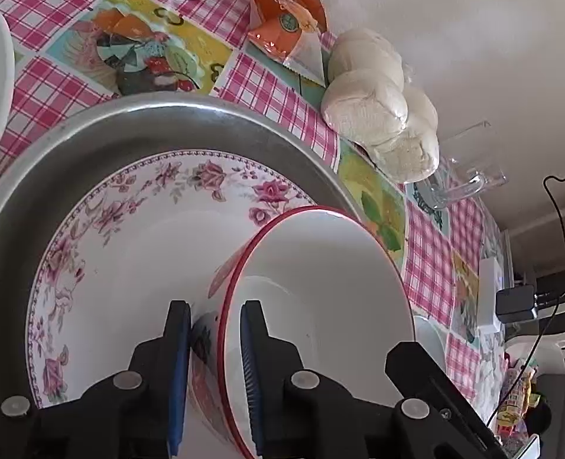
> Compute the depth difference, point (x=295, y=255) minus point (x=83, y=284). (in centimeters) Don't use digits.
Three centimetres
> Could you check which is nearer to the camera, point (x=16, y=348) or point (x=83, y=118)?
Point (x=16, y=348)
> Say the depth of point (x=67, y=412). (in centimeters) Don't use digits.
Six centimetres
